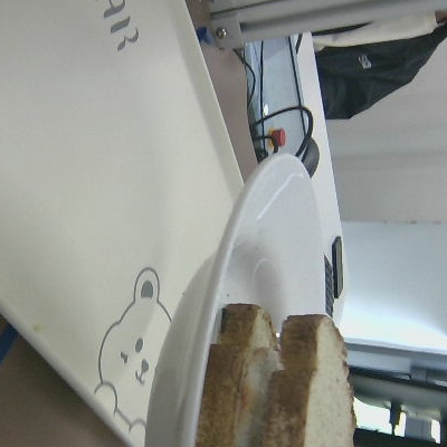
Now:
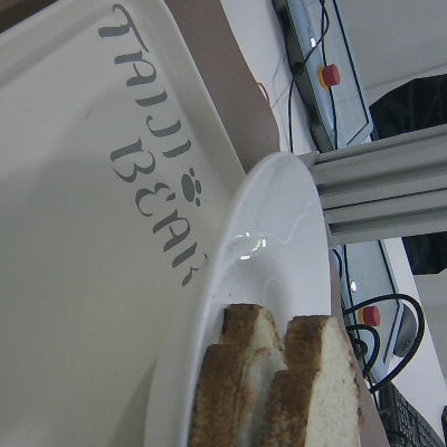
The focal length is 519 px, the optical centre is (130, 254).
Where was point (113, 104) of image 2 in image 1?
out of view
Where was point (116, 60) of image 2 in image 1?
out of view
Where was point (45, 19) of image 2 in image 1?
out of view
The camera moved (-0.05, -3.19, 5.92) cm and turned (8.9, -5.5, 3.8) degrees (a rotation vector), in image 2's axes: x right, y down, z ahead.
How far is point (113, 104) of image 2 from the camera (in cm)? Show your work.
In image 1: out of view, so can't triangulate
Estimated depth ≈ 23.4 cm
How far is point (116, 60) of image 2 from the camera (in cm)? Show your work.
In image 1: out of view, so can't triangulate
Estimated depth ≈ 24.1 cm
